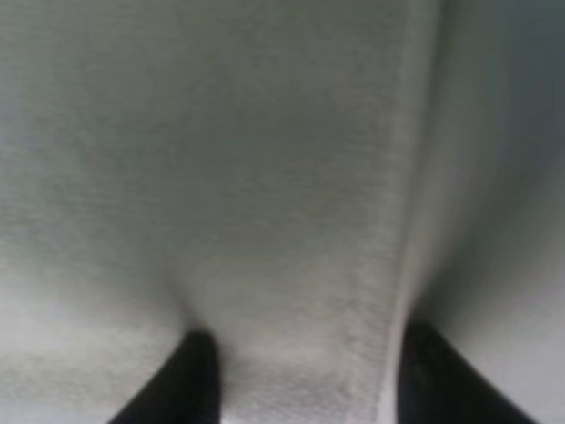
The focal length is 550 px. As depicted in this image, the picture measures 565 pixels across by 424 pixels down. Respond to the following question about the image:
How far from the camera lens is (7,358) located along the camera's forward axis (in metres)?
0.121

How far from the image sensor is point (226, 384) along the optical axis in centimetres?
12.5

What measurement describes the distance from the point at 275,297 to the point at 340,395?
0.029 meters

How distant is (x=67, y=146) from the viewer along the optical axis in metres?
0.100

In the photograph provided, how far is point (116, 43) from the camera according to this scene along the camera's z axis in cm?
9.2

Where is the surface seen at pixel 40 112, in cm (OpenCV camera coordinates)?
(-4.2, -1.7, 9.8)

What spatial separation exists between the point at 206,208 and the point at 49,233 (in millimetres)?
32

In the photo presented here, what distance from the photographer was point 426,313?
0.109 metres

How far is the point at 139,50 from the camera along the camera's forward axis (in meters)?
0.092

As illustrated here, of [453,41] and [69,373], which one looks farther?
[69,373]

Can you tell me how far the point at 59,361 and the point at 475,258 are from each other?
90 millimetres

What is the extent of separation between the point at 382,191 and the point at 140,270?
5.0 cm

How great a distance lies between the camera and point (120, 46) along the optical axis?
92mm

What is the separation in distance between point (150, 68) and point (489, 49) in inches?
2.17

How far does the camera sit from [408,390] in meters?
0.114

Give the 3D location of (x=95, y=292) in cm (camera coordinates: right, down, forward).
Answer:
(-3.8, 1.6, 11.3)

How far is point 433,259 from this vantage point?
104 mm

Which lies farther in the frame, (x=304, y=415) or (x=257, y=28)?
(x=304, y=415)

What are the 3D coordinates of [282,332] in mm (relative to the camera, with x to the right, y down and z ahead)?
(0, 25, 115)

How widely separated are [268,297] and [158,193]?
0.030 m
